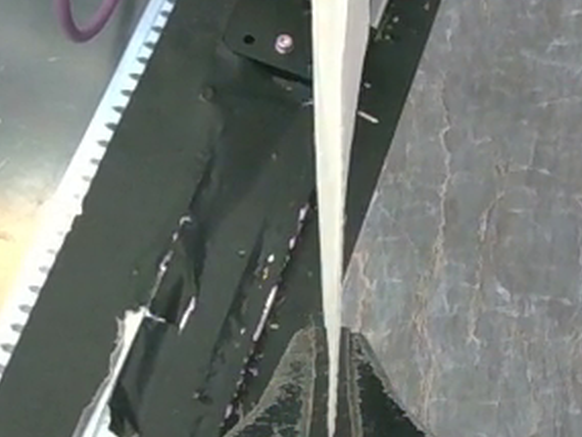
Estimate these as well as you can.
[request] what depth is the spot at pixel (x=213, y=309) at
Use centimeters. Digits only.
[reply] 46.4
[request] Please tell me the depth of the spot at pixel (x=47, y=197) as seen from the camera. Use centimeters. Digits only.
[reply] 47.7
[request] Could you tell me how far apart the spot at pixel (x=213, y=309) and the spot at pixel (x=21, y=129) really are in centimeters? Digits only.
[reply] 14.4
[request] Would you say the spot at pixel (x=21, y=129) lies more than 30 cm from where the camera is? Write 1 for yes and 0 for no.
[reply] 1
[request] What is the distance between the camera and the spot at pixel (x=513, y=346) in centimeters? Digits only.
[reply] 47.0
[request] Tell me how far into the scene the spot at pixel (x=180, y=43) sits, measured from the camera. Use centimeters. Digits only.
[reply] 51.0
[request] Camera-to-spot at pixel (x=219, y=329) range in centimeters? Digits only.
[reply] 46.1
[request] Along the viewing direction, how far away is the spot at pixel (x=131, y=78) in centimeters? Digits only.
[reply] 50.4
